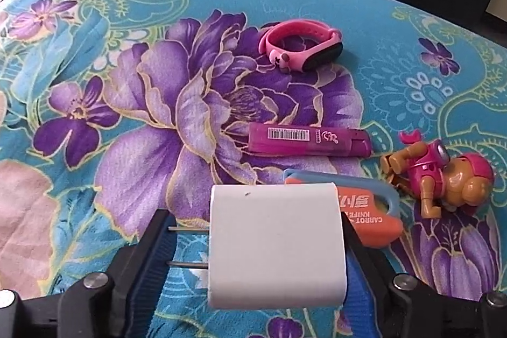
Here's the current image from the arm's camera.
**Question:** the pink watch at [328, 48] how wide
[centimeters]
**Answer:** Looks like 6.8 cm.

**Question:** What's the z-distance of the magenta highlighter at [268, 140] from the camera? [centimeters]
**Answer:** About 20.7 cm from the camera.

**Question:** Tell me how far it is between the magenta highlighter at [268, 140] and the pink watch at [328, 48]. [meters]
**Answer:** ~0.097 m

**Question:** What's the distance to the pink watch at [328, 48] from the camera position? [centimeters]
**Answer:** 24.9 cm from the camera.

